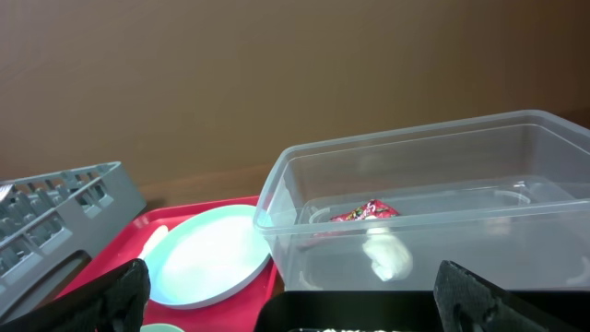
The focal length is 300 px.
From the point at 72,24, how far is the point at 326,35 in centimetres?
49.0

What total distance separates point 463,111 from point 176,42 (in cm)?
55.1

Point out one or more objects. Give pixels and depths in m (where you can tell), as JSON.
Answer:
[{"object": "clear tub", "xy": [415, 211]}, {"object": "plate", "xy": [206, 254], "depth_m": 0.404}]

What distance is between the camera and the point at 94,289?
0.071 metres

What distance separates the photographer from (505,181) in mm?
378

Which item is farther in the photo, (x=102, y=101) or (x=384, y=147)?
(x=102, y=101)

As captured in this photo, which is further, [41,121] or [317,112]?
[41,121]

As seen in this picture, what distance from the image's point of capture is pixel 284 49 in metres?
0.542

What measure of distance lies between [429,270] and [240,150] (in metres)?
0.476

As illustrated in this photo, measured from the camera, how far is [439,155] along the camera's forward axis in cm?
38.1

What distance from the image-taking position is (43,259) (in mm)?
410

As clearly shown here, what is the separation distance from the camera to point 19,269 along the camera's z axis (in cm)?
38.5

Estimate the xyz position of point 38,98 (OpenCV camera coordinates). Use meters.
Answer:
(-0.560, -0.147, 0.652)

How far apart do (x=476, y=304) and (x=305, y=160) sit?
1.107 ft

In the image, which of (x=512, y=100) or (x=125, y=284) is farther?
(x=512, y=100)

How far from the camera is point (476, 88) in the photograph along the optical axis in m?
0.529

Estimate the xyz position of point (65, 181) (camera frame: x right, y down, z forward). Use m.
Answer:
(-0.470, 0.034, 0.616)

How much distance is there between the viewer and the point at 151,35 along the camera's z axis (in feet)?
1.841
